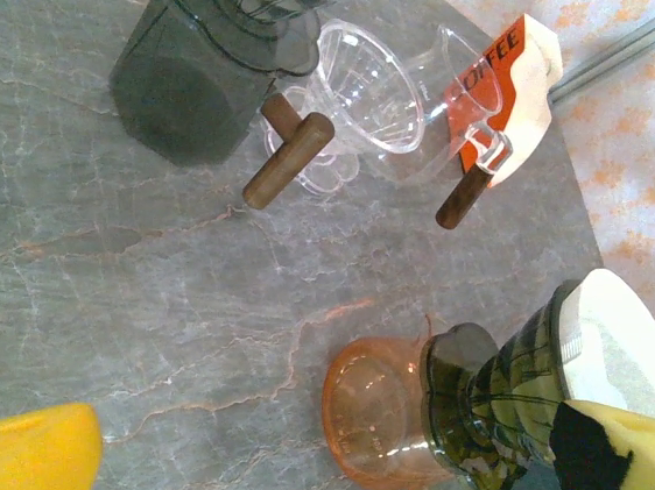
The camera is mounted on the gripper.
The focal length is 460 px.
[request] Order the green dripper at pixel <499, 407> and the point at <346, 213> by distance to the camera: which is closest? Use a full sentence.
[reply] The nearer to the camera, of the green dripper at pixel <499, 407> and the point at <346, 213>, is the green dripper at pixel <499, 407>.
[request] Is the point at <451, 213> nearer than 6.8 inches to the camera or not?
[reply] No
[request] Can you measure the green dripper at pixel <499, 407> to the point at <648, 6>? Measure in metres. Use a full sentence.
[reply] The vector from the green dripper at pixel <499, 407> to the point at <648, 6> has a length of 0.845 metres.
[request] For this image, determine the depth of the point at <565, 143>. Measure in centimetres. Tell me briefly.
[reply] The depth of the point at <565, 143> is 89.0 centimetres.
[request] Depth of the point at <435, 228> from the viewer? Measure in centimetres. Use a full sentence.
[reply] In camera coordinates, the point at <435, 228> has a depth of 46.4 centimetres.
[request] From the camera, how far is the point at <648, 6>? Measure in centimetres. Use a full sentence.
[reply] From the viewpoint of this photo, the point at <648, 6> is 76.1 centimetres away.
